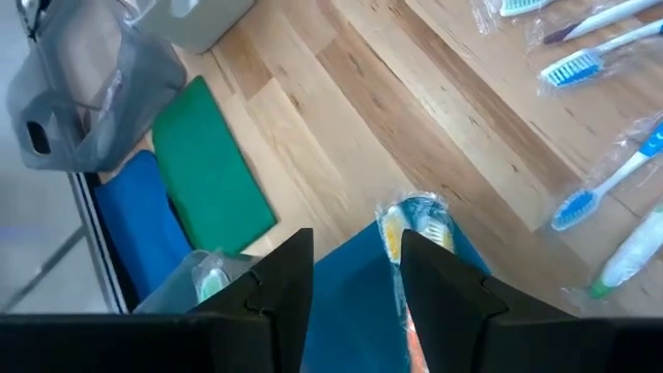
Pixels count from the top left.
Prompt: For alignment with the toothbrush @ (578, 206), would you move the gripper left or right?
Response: Right, judging by the image.

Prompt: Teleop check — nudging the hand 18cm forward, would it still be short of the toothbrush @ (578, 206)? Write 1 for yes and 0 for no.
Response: 0

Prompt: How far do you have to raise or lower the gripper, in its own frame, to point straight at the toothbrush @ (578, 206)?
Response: The gripper should go 2.7cm down.

